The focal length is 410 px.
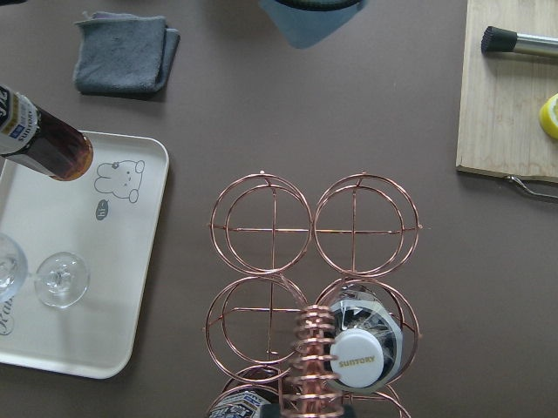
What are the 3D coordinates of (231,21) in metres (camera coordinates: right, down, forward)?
(-0.070, -0.279, 0.594)

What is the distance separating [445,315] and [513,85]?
12.61 inches

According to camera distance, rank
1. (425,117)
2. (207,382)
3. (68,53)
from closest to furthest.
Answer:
(207,382), (425,117), (68,53)

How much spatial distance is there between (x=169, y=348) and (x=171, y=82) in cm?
36.0

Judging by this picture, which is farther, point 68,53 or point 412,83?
point 68,53

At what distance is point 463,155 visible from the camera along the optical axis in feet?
1.701

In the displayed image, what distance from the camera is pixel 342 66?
56.8cm

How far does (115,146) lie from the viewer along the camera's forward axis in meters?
0.553

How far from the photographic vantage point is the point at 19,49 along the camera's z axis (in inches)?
23.58

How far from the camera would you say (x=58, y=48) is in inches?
23.46

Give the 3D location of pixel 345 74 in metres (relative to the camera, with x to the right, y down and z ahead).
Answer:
(0.092, -0.191, 0.565)

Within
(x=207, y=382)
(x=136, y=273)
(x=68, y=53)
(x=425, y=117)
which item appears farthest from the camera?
(x=68, y=53)

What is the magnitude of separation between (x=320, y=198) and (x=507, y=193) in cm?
23.8

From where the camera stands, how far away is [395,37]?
0.575 metres

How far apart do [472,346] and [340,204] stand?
0.750ft

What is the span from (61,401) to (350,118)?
0.504 meters

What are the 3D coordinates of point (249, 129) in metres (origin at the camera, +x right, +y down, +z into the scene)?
(-0.040, -0.112, 0.552)

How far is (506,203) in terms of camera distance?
512 millimetres

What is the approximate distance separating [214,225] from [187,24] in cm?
30.6

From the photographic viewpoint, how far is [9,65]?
593 millimetres

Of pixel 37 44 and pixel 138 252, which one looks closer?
pixel 138 252

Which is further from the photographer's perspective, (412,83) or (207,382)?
(412,83)

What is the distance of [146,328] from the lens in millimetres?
496
